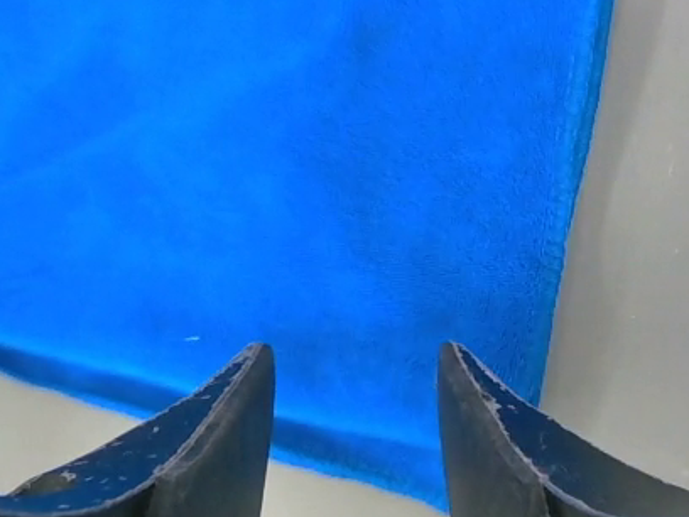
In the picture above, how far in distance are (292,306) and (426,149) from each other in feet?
0.24

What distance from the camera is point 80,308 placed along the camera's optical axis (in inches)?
10.65

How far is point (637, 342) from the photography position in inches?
8.07

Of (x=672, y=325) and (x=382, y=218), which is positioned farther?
(x=382, y=218)

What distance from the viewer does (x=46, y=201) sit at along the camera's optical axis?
280 mm

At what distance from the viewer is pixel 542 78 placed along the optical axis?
0.661 feet

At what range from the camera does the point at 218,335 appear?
0.818ft

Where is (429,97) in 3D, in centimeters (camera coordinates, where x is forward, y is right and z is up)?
(21.8, 2.8, 5.3)

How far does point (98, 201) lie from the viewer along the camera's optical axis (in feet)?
0.89

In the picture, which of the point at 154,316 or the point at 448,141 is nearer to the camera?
the point at 448,141

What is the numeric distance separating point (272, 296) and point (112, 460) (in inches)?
6.28

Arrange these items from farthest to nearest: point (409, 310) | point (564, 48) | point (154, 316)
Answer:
point (154, 316)
point (409, 310)
point (564, 48)

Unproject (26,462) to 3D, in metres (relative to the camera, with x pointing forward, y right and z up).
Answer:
(0.296, -0.141, -0.090)

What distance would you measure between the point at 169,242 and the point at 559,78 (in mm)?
154

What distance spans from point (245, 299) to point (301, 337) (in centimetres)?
2.6

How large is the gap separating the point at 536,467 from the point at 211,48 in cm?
21.1

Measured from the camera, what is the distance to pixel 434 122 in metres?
0.22

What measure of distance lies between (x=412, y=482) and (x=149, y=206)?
0.14m

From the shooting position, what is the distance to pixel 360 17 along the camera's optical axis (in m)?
0.22

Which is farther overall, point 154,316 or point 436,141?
point 154,316

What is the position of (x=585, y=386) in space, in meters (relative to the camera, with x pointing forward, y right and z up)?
(0.211, 0.078, -0.041)

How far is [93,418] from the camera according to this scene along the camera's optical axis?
0.28 metres

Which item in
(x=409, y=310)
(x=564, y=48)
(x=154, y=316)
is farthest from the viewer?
(x=154, y=316)
